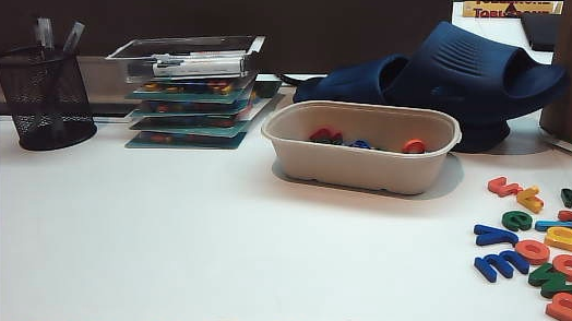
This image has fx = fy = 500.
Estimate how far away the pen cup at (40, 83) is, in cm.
59.1
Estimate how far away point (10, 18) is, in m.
0.723
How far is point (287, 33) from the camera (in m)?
0.697
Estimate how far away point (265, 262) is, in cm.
37.5
